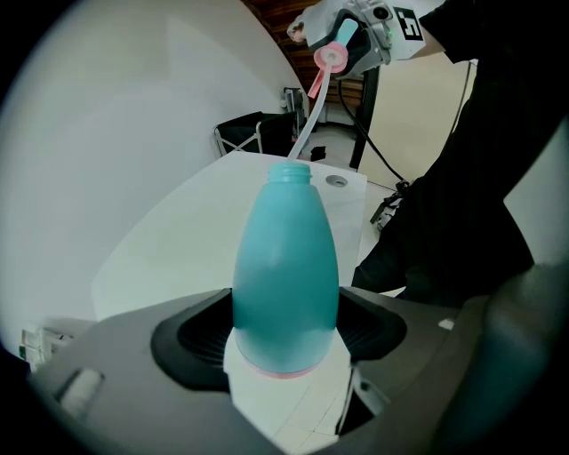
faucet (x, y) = No faucet visible.
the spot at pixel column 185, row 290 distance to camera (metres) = 0.19
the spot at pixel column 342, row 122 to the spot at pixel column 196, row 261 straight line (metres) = 4.63
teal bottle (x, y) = column 284, row 275
